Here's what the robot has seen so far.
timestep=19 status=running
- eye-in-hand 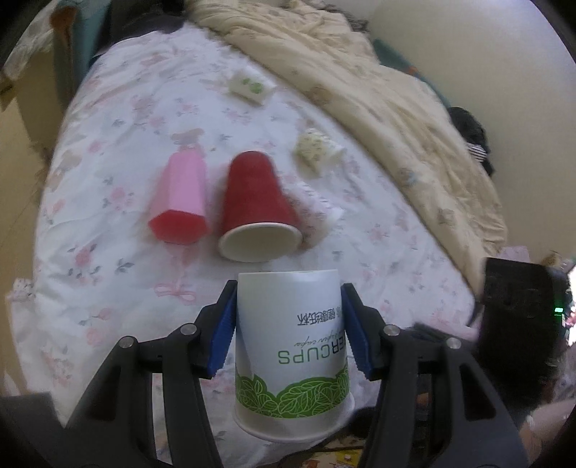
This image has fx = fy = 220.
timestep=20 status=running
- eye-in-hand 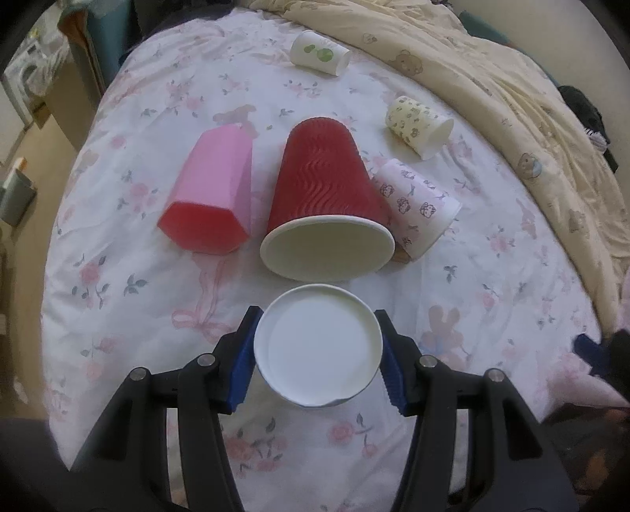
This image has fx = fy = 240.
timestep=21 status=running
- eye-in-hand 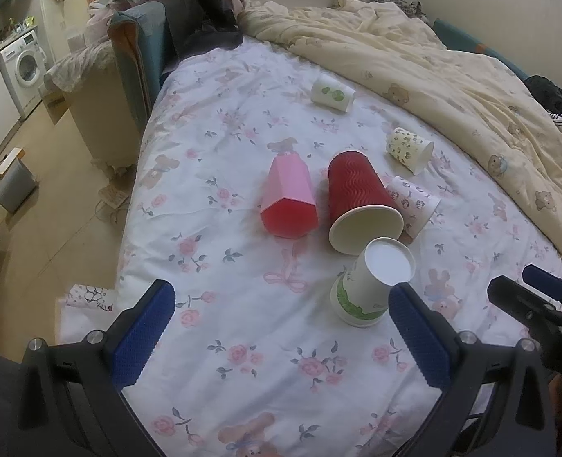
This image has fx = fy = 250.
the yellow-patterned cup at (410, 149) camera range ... 14.4 inches.
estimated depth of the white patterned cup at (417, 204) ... 11.1 inches.
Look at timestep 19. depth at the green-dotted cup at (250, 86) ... 14.2 inches.
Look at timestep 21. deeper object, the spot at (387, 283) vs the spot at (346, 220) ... The spot at (346, 220).
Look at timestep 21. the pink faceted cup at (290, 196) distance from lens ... 10.1 inches.
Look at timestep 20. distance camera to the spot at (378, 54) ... 13.5 inches.
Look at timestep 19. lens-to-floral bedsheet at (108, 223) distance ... 7.4 inches.
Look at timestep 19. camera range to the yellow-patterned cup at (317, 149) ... 13.9 inches.
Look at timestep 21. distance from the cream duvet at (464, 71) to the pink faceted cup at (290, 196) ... 35.4 inches.
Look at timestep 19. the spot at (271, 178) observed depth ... 9.8 inches.
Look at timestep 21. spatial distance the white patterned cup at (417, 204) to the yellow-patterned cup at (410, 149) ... 5.6 inches.
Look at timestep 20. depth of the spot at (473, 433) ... 2.0 inches.
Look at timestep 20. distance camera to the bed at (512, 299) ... 8.5 inches.
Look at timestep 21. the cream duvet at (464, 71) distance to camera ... 23.4 inches.
